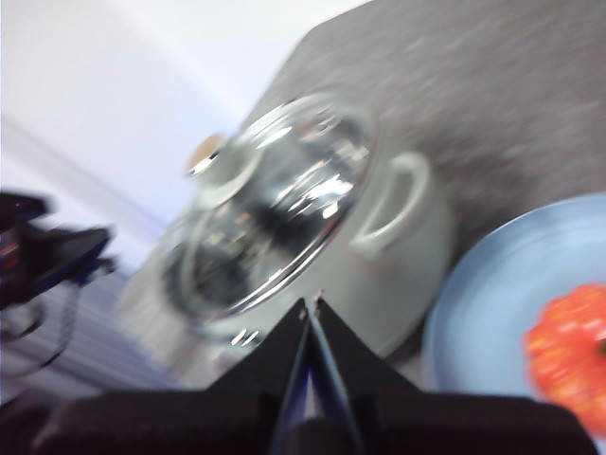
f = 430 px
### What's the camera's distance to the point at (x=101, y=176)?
124.0 cm from the camera.

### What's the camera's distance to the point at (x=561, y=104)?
38.0 cm from the camera.

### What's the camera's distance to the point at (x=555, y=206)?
30.0 cm from the camera.

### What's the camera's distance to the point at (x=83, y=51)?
111.8 cm from the camera.

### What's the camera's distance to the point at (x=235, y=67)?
120.8 cm from the camera.

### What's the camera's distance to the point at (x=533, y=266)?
31.0 cm from the camera.

